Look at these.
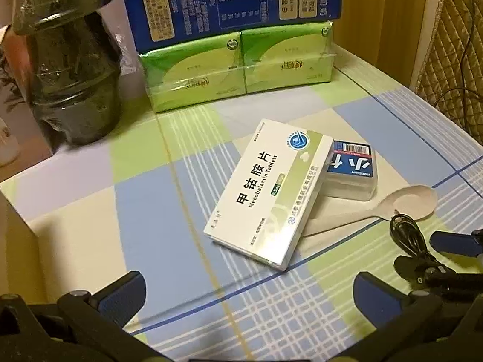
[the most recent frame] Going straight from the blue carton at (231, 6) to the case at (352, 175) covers 24.8 cm.
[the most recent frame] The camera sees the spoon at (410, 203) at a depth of 28.7 cm.
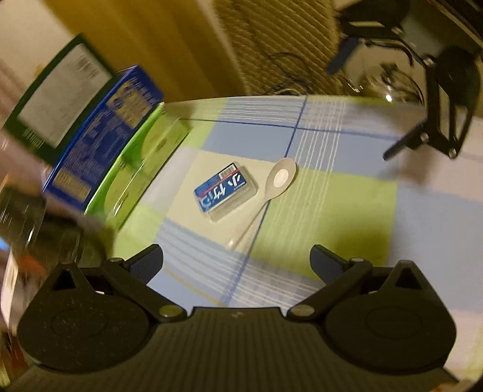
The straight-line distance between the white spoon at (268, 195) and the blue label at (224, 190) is 6.2 cm.
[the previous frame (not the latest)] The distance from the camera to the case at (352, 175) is 28.4 cm.
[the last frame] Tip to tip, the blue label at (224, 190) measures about 7.5 cm.
